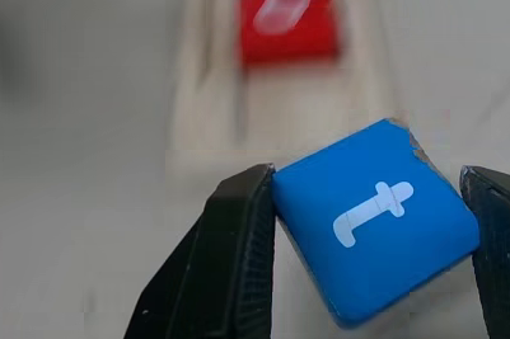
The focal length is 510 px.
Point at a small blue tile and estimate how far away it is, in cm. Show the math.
Position in the image: (377, 224)
Edges: (331, 145), (416, 287)
Span in the image = sqrt((416 - 331)**2 + (287 - 145)**2) = 165 px
Actual span ~ 3.3 cm
Depth = focal length * actual span / span in the image = 510 * 3.3 / 165 = 10.2 cm
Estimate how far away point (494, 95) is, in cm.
14.8
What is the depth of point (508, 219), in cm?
8.2
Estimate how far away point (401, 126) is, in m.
0.108
